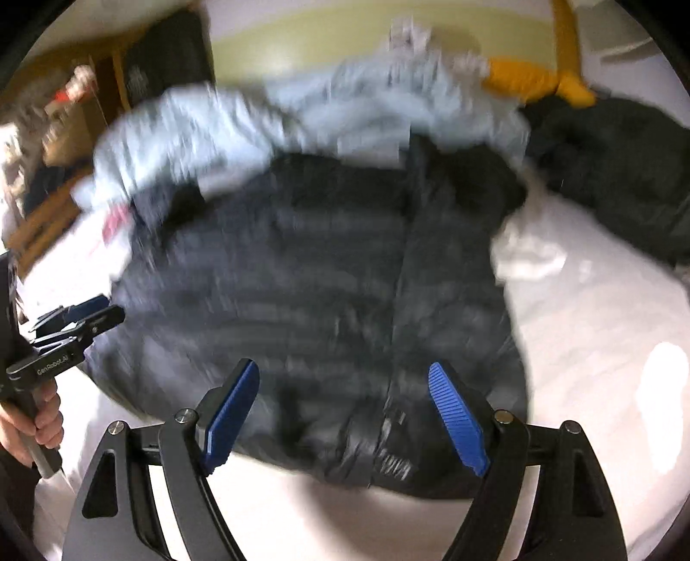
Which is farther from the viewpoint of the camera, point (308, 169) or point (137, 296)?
point (308, 169)

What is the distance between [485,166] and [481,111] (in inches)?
13.25

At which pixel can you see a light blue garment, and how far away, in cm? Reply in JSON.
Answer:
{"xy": [258, 121], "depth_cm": 53.6}

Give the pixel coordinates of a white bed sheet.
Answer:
(603,324)

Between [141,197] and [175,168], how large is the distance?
0.280 meters

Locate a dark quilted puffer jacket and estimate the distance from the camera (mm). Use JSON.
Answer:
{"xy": [323, 281], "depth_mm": 238}

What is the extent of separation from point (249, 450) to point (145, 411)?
111 millimetres

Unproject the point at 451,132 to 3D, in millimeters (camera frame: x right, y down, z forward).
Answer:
(263, -389, 530)

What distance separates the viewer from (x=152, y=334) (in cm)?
21.9

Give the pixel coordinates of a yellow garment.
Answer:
(530, 80)

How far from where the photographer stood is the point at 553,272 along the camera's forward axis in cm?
21.9

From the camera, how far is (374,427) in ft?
0.483

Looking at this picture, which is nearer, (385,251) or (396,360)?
(396,360)

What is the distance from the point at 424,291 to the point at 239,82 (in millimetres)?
1135

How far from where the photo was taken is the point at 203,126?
59.5 centimetres

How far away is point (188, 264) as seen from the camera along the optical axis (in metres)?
0.306

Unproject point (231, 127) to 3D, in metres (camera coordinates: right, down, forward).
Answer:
(-0.295, -0.427, 0.554)

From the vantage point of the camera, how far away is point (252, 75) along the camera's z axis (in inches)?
29.54

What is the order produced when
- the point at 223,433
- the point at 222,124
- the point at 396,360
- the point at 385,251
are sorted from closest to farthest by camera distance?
the point at 223,433 < the point at 396,360 < the point at 385,251 < the point at 222,124

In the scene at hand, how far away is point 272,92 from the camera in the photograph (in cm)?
57.4

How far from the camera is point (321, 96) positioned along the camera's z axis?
55.0 centimetres
